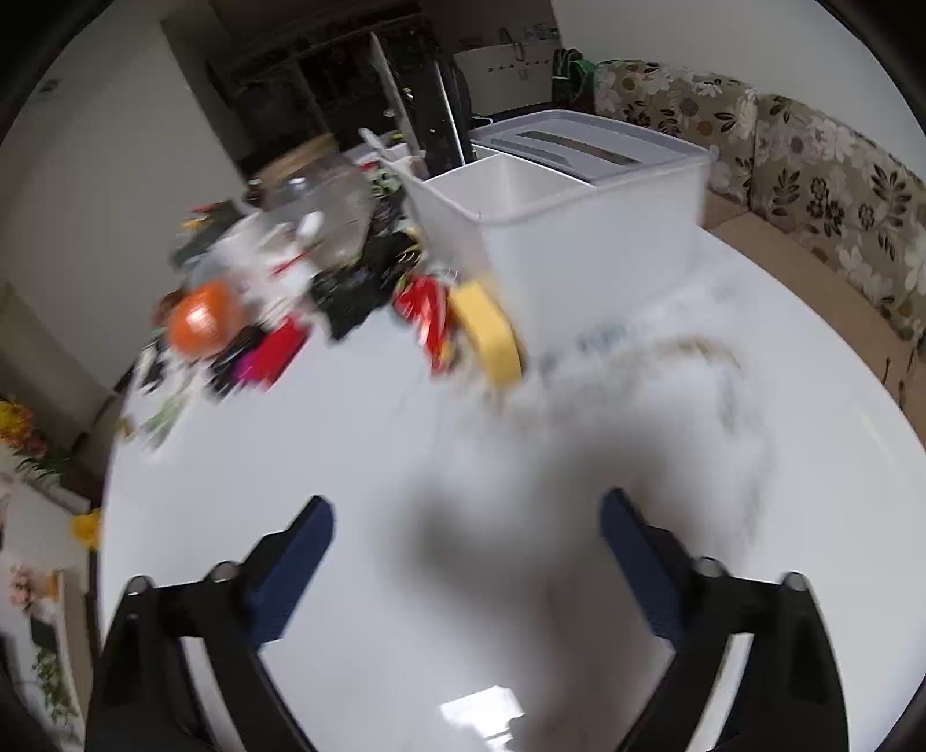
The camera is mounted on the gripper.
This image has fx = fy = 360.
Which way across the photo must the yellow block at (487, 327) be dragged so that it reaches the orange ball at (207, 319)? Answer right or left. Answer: left
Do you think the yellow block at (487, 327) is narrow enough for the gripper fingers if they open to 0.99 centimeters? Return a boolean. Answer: false
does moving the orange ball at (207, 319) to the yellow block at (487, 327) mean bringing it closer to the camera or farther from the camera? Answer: closer
